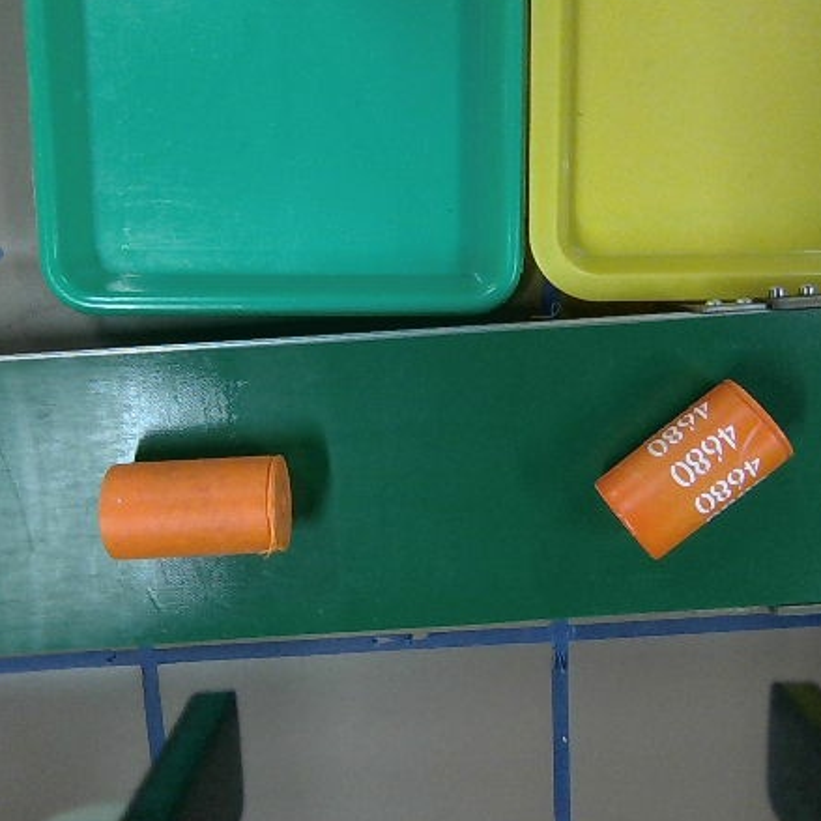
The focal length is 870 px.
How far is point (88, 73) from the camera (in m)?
0.456
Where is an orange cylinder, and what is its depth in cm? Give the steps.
Position in the image: (715, 453)
Endpoints: (624, 523), (765, 411)
Size in the image = sqrt((765 - 624)**2 + (523 - 411)**2) = 180 px
Actual size ~ 8.3 cm
Distance from the camera = focal length * actual size / size in the image = 870 * 8.3 / 180 = 40.1 cm
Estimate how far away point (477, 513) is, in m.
0.431
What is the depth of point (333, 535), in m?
0.434
